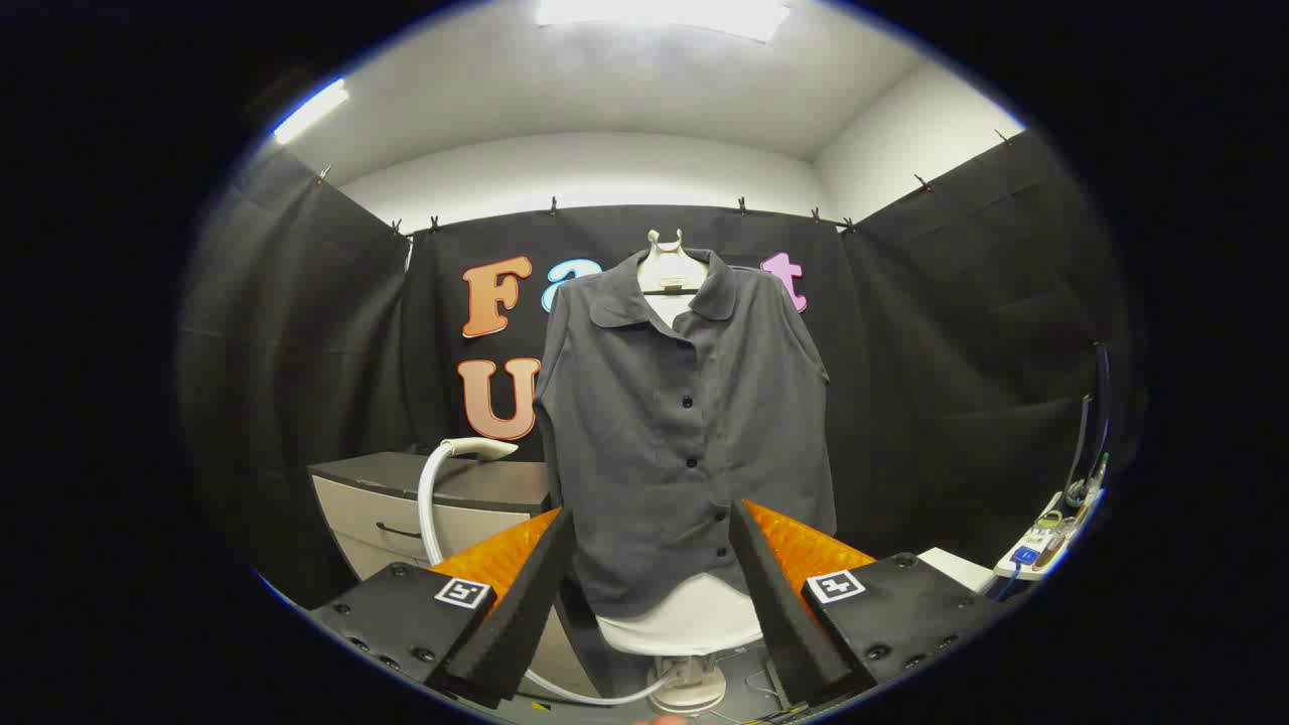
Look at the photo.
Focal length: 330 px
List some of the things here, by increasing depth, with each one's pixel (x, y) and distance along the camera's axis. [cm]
- dark gray shirt: [651, 430], 46.3 cm
- white clothes hanger: [667, 268], 54.0 cm
- white garment steamer: [486, 449], 67.7 cm
- orange letter: [476, 376], 106.6 cm
- orange letter: [488, 285], 109.6 cm
- blue letter: [578, 268], 114.8 cm
- pink letter: [779, 265], 118.1 cm

